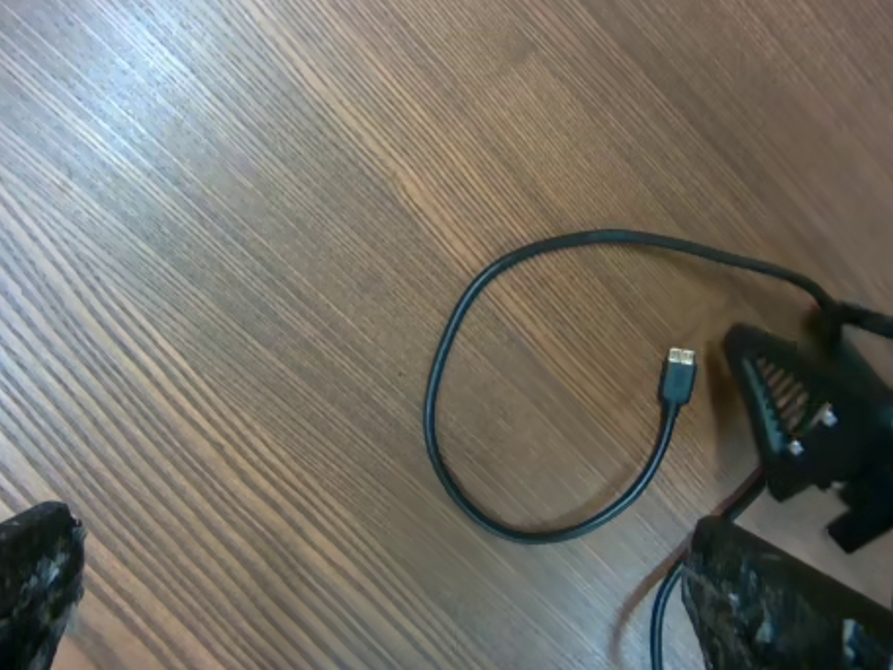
What's the sideways correction so the jaws line up with the plug?
Answer: 15 centimeters right
How far ahead of the fingertips, along the gripper's axis, is the plug?
Answer: 21 centimeters
